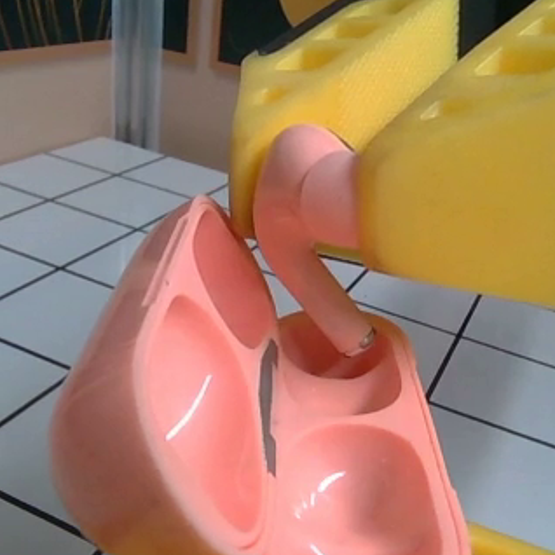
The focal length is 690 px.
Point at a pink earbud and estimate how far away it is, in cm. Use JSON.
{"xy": [295, 206], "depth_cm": 8.9}
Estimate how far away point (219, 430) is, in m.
0.07
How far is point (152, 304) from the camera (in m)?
0.07
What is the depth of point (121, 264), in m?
0.56
